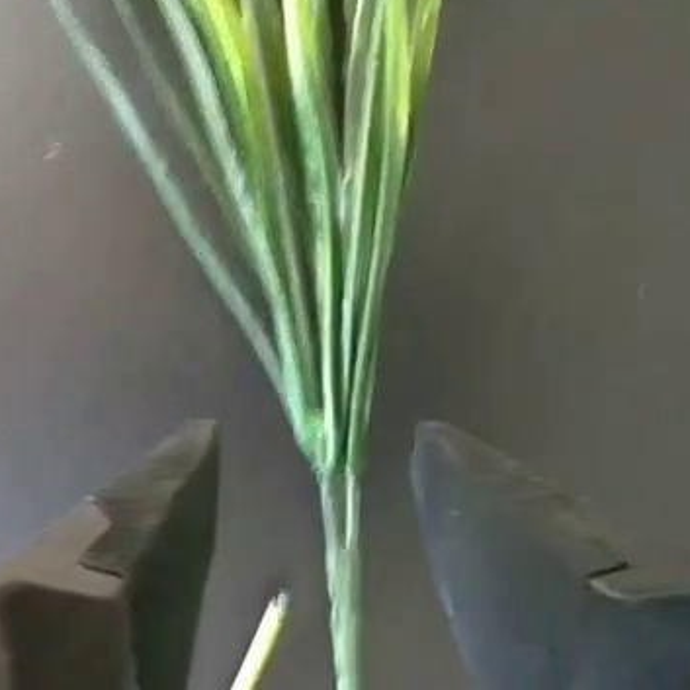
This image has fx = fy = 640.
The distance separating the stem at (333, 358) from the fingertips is 1 inch.
